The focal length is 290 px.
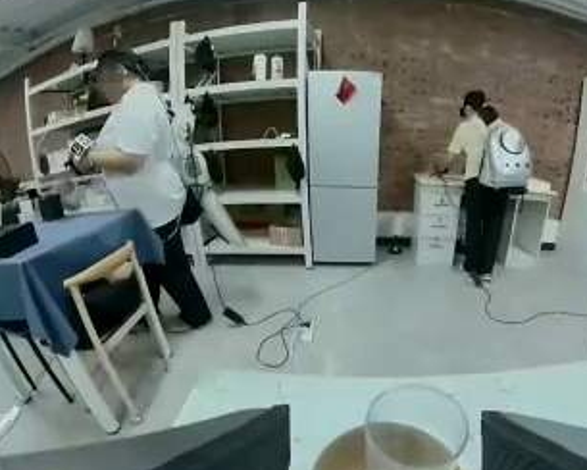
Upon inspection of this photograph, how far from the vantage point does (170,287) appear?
64.30 inches

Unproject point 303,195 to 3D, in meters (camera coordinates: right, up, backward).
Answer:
(0.068, 0.300, -2.245)

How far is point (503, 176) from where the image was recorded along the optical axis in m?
1.535

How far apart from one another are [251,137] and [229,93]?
573 mm

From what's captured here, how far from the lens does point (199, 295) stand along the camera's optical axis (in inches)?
67.63

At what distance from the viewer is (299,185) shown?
2418 millimetres

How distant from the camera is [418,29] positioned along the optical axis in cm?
217.5

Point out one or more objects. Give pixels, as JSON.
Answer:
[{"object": "clear glass", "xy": [408, 451]}]

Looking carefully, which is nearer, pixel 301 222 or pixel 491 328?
pixel 491 328

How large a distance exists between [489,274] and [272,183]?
209.1 cm

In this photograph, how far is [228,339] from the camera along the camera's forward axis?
1.623 meters

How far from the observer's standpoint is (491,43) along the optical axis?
201.3 cm

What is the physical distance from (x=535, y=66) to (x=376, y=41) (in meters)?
1.531

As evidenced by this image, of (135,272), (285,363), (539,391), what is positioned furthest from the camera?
(285,363)

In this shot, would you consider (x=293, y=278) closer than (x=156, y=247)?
No

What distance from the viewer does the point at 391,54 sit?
7.570ft

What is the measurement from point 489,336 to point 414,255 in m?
1.130

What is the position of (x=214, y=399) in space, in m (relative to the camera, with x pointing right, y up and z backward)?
(-0.102, -0.189, -0.322)
